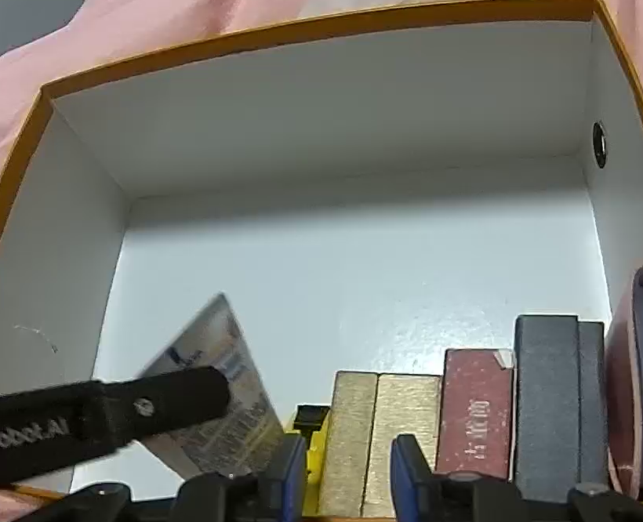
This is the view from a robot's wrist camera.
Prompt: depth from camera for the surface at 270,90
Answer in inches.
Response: ~11.8 inches

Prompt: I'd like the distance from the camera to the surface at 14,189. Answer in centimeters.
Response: ~28.1 centimeters

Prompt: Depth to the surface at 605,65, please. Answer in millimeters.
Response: ~233 millimeters

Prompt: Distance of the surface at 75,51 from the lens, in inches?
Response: ~15.0 inches

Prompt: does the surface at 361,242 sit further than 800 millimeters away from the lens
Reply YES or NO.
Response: NO

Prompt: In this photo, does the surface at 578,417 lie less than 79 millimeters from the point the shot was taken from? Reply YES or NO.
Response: NO

